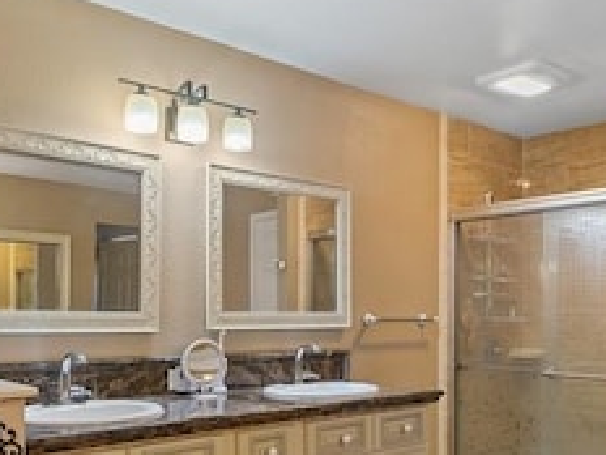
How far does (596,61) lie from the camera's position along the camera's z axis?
327cm

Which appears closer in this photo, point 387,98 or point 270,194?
point 270,194

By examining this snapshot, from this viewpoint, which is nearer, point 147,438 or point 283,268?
point 147,438

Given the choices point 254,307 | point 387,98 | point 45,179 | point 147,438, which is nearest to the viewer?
point 147,438

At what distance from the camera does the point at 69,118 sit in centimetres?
247

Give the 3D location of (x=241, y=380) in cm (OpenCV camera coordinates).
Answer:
(-27, 66, 288)

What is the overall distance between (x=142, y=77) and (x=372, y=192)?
1368 millimetres

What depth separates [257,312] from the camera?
2971mm

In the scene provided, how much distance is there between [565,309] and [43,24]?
275 cm

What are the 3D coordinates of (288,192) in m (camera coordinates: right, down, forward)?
(-0.08, -0.14, 3.19)

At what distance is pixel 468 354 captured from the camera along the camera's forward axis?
12.7 feet

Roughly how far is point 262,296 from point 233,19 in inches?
44.3

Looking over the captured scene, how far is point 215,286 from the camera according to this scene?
282cm

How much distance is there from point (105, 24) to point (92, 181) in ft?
1.90

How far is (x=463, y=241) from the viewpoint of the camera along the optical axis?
155 inches

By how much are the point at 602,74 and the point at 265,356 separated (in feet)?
6.69

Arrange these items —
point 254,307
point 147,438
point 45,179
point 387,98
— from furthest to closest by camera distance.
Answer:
point 387,98 → point 254,307 → point 45,179 → point 147,438

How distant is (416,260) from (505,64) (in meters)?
1.07

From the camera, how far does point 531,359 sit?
3711mm

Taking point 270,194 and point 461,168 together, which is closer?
point 270,194

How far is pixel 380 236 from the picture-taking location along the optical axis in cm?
360

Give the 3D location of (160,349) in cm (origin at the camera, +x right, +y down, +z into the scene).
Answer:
(-56, 48, 262)

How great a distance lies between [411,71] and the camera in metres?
3.36
